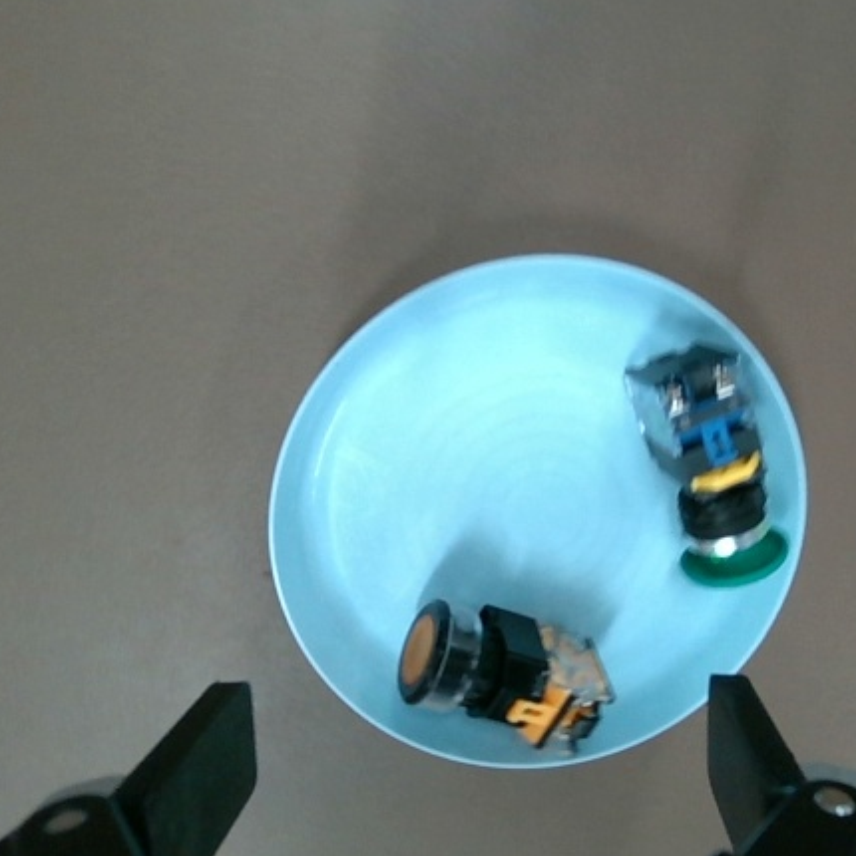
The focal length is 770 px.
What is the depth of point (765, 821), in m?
0.11
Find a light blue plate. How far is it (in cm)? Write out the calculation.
Pixel: (468, 464)
Edges: (271, 511), (805, 511)
Apparent span = 805 − 271 = 534 px
Actual span ≈ 18.3 cm
Depth = focal length × actual span ÷ apparent span = 770 × 18.3 ÷ 534 = 26.4 cm
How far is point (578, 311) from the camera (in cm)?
26.2
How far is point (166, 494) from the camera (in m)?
0.26
